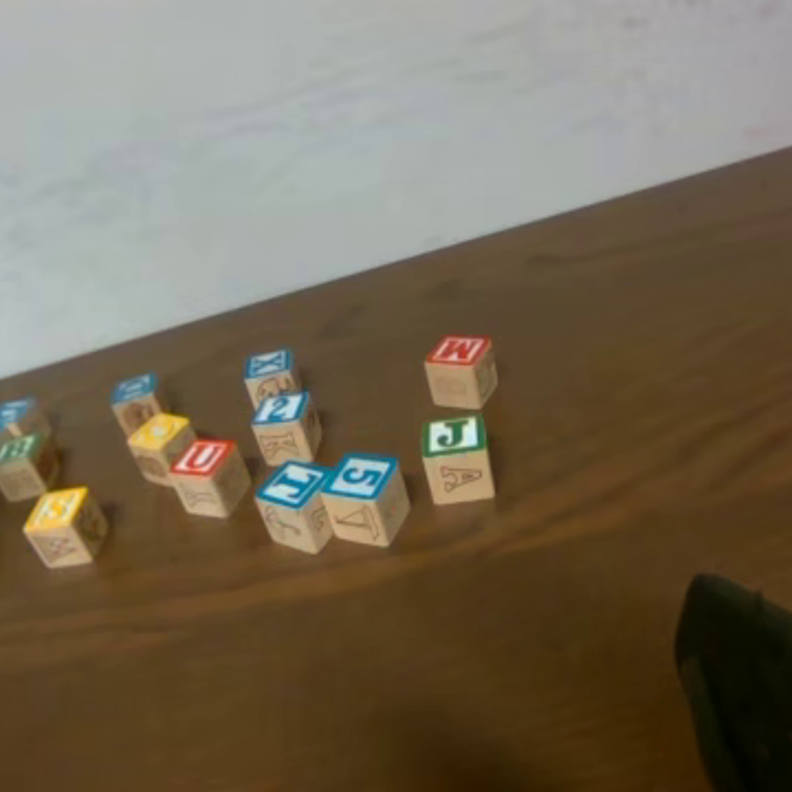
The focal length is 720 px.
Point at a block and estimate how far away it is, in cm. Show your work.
Location: (463, 372)
Edge pixels: (427, 372), (496, 372)
Size in pixels = 496 - 427 = 69 px
Real size ≈ 3.9 cm
Depth = focal length × real size / size in pixels = 720 × 3.9 / 69 = 40.7 cm
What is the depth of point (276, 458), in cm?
41.1
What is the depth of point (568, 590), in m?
0.29
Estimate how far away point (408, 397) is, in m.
0.44
